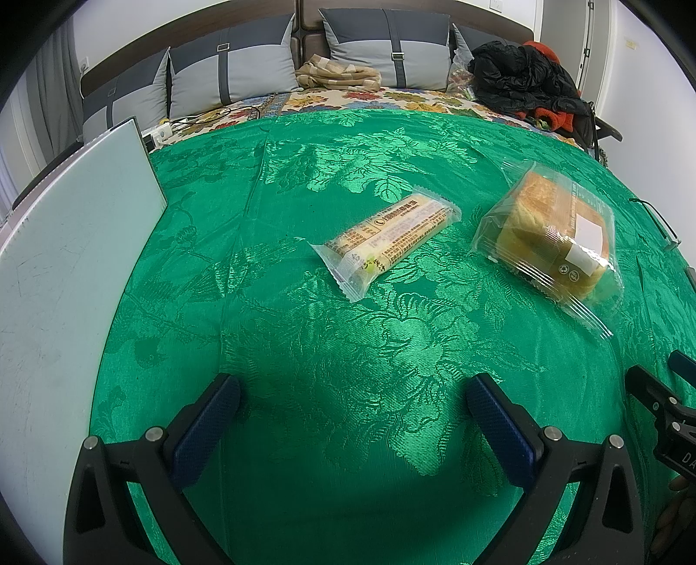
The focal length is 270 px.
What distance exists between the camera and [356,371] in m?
0.12

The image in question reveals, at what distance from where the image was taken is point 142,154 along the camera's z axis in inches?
5.99

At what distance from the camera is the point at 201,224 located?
0.18m

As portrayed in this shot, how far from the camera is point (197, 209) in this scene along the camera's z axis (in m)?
0.20

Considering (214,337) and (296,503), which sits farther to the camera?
(214,337)

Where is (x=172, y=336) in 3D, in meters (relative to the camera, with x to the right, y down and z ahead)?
(-0.099, 0.022, 0.125)

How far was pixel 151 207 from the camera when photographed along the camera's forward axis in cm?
17.8

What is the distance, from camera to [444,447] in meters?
0.09

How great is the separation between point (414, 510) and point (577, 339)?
133 millimetres

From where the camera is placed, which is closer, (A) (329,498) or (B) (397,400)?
(A) (329,498)

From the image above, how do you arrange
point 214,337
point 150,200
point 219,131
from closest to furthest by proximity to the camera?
1. point 214,337
2. point 150,200
3. point 219,131

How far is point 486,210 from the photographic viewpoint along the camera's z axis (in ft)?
0.63

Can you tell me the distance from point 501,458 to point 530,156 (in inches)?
15.72

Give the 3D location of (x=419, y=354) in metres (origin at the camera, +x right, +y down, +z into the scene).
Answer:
(0.032, 0.026, 0.120)

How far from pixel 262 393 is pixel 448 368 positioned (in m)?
0.09

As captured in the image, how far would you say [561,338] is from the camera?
4.70 inches

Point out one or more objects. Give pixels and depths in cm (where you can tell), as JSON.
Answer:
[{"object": "white board", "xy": [65, 270]}, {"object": "wrapped bread loaf", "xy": [553, 235], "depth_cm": 11.0}, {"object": "black jacket", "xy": [522, 83]}, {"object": "long biscuit pack", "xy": [387, 239], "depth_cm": 14.1}]

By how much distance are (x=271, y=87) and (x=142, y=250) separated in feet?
3.25
